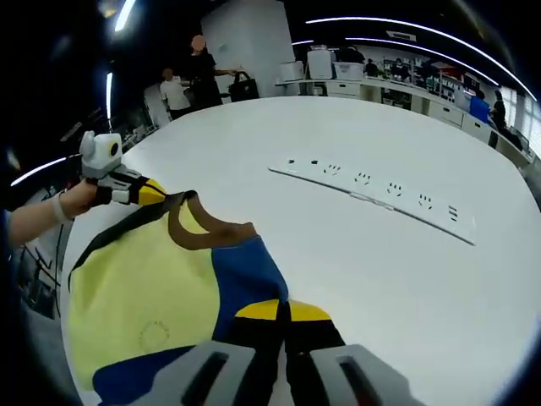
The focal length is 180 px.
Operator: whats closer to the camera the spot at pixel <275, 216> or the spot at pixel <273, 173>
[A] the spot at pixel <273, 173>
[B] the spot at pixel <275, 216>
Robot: B
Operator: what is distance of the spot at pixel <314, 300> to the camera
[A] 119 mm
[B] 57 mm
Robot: A
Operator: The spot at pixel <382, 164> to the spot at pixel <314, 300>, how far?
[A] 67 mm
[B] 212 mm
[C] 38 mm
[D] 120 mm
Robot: B
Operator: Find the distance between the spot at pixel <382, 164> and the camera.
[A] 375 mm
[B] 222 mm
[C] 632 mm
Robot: B
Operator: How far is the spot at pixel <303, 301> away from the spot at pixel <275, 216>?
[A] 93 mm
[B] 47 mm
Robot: A
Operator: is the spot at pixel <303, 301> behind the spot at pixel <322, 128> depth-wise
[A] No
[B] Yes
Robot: A
